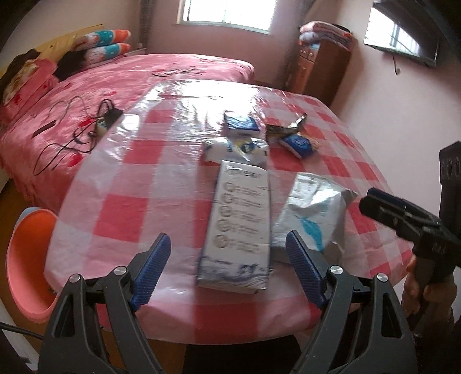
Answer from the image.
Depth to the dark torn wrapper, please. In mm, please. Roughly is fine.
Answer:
295
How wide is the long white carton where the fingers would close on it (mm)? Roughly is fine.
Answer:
56
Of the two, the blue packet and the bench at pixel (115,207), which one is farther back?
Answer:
blue packet
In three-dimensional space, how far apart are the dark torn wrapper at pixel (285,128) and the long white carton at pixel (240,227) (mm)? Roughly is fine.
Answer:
225
